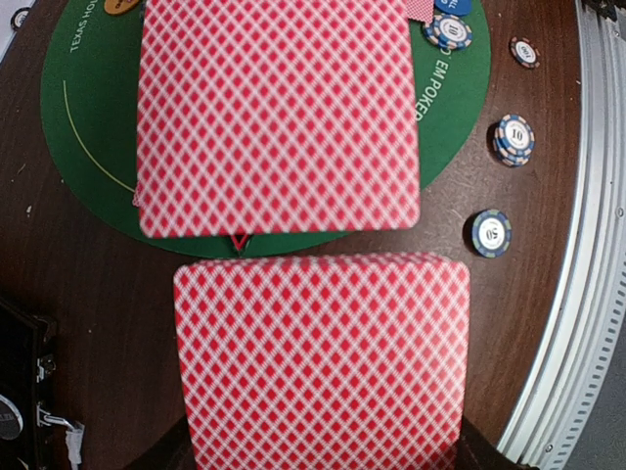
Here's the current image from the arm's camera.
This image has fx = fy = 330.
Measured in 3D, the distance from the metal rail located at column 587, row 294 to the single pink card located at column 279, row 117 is 358 millimeters.
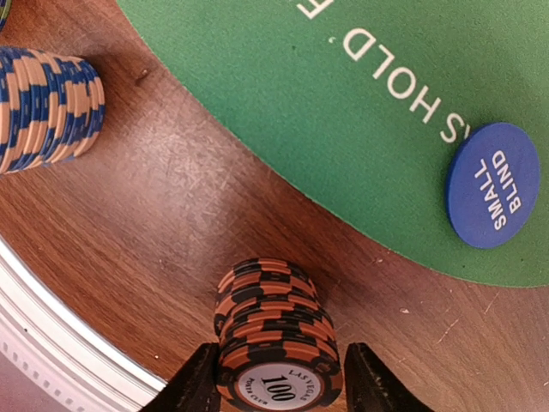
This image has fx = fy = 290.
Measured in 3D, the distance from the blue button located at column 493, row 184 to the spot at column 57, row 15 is 181 millimeters.
